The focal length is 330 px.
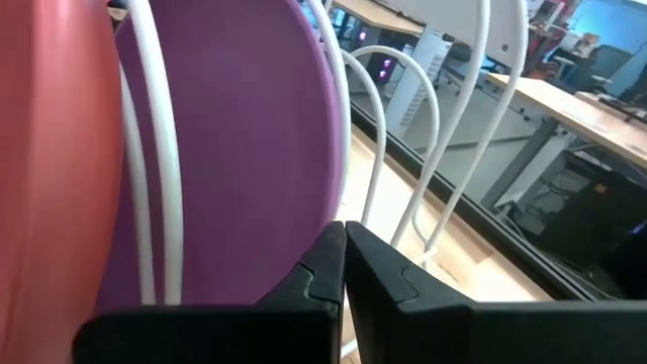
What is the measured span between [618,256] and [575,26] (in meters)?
3.780

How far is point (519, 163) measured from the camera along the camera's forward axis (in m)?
1.823

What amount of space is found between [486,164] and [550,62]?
10.128ft

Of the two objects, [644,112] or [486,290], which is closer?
[486,290]

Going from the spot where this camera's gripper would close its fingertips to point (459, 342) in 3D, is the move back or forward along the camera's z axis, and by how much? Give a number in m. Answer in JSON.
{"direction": "back", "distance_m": 0.072}

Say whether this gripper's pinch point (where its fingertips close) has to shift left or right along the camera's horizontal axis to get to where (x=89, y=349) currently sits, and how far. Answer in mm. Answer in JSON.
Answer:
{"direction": "left", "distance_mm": 36}

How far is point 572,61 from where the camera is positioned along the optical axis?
4.126m

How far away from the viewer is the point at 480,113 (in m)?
3.801

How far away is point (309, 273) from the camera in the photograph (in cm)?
6.9

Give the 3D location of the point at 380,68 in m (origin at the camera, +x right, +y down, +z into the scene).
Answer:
(0.568, -1.071, 3.189)

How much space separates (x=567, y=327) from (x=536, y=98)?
1742 millimetres

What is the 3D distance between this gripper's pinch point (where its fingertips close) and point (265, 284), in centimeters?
4.3

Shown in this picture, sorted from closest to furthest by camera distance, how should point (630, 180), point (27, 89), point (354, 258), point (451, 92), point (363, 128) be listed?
1. point (27, 89)
2. point (354, 258)
3. point (363, 128)
4. point (630, 180)
5. point (451, 92)

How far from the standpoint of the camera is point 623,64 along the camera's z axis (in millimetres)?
3706

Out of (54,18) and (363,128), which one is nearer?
(54,18)

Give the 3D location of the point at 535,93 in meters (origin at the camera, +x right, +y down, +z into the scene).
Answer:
(1.021, -0.407, 1.561)

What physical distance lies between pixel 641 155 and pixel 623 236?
0.749 m

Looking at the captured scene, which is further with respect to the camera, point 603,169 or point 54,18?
point 603,169

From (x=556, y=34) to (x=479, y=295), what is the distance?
5.692 meters

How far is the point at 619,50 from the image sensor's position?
3748 mm

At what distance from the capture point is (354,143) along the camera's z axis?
44.3 centimetres

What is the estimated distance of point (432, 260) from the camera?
0.308 metres

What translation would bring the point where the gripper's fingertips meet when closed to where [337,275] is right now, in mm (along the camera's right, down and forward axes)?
(-7, 2, -40)

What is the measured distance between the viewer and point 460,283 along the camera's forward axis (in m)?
0.295

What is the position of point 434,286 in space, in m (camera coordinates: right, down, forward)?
(0.022, 0.021, 0.064)

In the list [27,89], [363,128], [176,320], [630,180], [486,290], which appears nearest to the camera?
[176,320]

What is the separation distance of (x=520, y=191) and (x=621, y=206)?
1.647 feet
